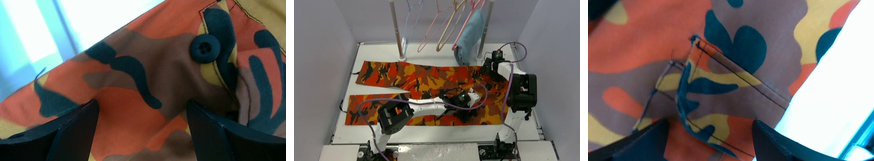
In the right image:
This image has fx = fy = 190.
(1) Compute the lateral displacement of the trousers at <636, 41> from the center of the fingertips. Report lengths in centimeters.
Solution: Best guess: 4.9 cm left.
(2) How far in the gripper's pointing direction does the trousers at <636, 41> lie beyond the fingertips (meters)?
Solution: That'd be 0.031 m.
